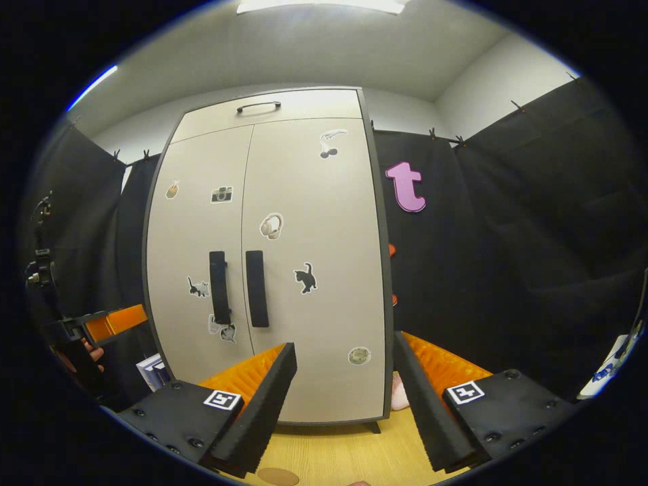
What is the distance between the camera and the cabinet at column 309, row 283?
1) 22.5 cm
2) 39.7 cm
2) 39.7 cm
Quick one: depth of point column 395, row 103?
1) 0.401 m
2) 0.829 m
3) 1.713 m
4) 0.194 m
3) 1.713 m
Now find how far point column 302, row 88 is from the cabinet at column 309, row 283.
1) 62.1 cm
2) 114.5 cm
1) 62.1 cm
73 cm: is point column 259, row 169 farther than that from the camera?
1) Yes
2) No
2) No
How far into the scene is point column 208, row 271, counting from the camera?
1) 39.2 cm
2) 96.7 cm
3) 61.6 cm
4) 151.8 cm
1) 39.2 cm
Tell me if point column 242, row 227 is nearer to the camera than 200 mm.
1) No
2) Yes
1) No
